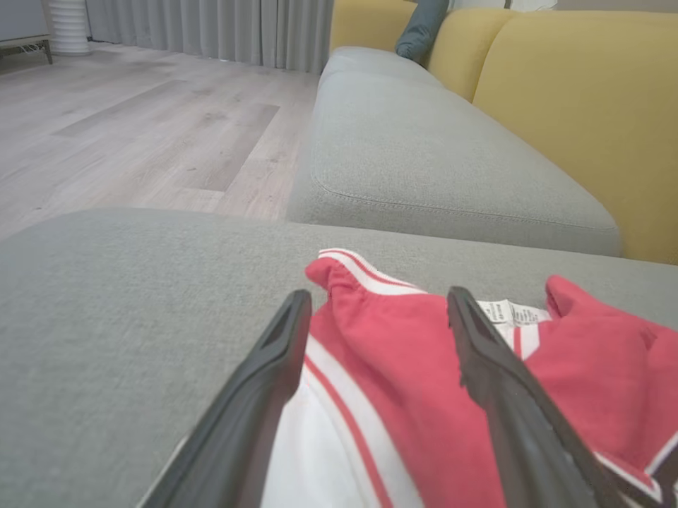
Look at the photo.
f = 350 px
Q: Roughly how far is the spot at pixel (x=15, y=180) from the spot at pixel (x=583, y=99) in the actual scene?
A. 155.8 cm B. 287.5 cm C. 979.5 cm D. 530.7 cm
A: A. 155.8 cm
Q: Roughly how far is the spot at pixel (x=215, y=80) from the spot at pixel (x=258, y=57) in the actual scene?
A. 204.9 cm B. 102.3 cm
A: B. 102.3 cm
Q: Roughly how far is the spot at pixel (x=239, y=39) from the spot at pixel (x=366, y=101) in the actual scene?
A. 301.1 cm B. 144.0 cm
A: A. 301.1 cm
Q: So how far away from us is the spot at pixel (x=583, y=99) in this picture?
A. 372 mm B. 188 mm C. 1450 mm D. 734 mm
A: D. 734 mm
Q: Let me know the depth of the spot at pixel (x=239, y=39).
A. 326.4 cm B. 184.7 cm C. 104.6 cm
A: A. 326.4 cm
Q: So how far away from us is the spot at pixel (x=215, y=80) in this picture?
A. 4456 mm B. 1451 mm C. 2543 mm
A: C. 2543 mm
